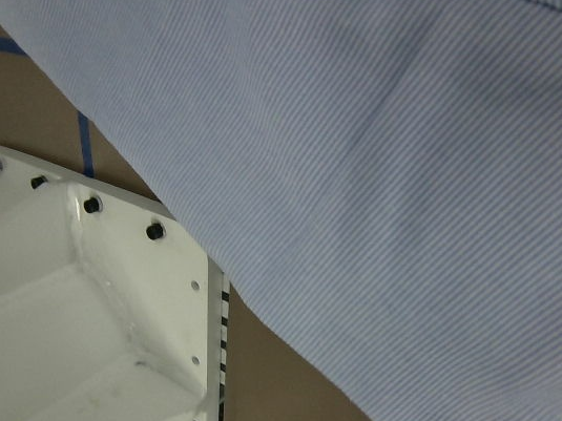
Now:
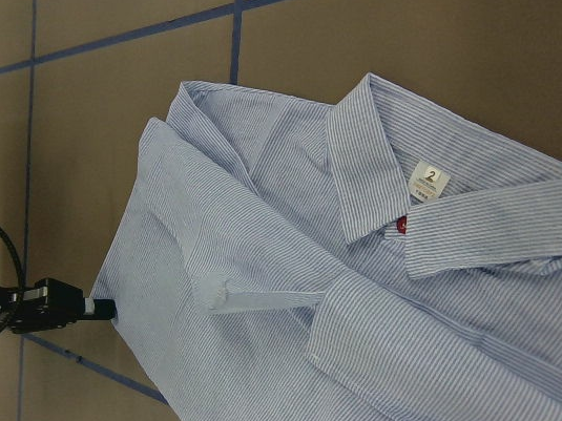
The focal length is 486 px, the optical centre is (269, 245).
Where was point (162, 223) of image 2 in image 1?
out of view
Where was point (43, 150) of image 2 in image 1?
out of view
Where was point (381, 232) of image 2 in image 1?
out of view
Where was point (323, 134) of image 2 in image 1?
out of view
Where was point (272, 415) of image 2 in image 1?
[156, 8]
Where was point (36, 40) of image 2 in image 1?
out of view
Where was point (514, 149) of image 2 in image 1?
out of view
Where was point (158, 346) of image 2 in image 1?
out of view
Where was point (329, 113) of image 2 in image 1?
out of view
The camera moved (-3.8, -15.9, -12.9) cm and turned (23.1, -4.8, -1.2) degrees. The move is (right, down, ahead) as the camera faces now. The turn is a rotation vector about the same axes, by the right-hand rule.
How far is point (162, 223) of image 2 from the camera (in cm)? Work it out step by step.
Match in image 1: out of view, so can't triangulate
Estimated depth ≈ 50.0 cm
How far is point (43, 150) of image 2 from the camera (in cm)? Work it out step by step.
Match in image 1: out of view, so can't triangulate
Estimated depth ≈ 66.7 cm
